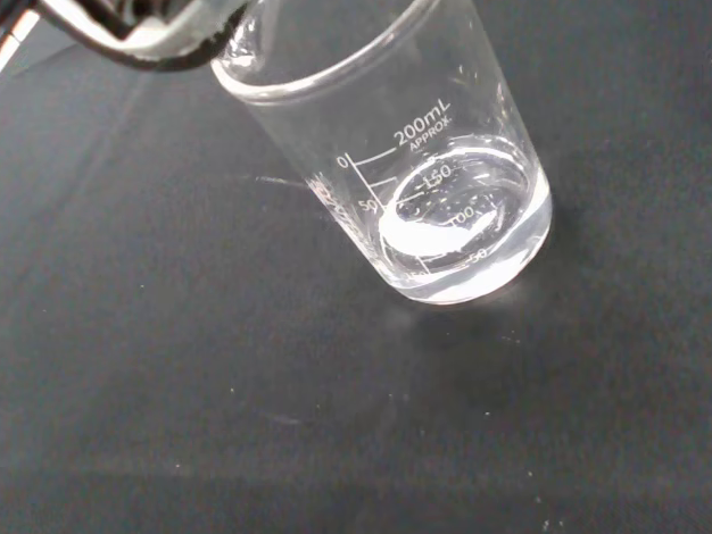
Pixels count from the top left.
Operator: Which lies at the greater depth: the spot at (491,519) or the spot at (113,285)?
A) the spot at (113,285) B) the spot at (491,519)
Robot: A
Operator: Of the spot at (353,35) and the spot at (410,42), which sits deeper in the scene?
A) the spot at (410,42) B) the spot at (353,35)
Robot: B
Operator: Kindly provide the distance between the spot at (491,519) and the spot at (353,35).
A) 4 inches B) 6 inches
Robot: B
